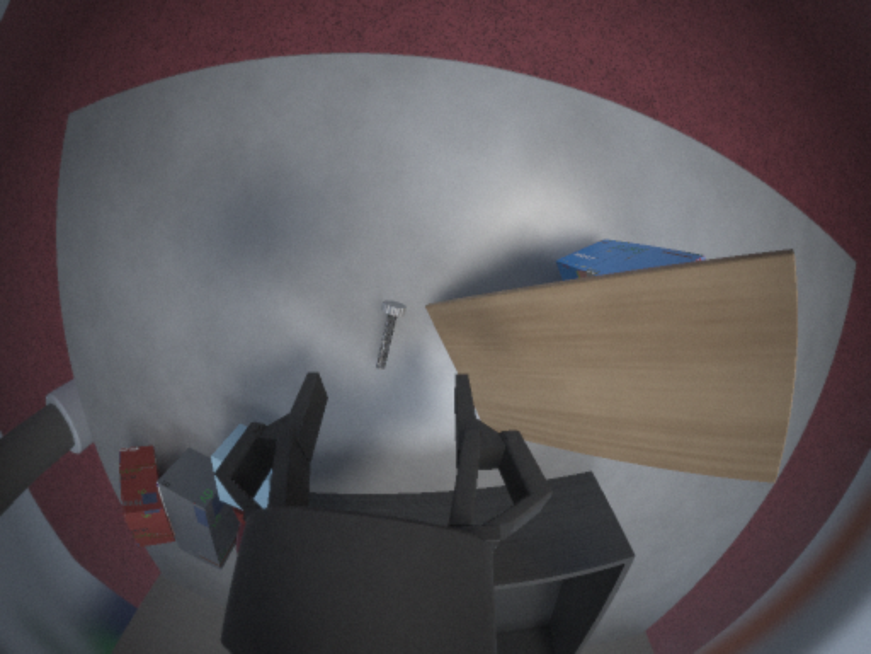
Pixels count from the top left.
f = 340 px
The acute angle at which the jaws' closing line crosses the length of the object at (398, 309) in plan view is 75 degrees.
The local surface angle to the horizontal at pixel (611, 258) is 90 degrees.
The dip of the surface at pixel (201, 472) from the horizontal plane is 90 degrees.
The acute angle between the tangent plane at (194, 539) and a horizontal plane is 0 degrees.
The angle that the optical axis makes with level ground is 73 degrees.
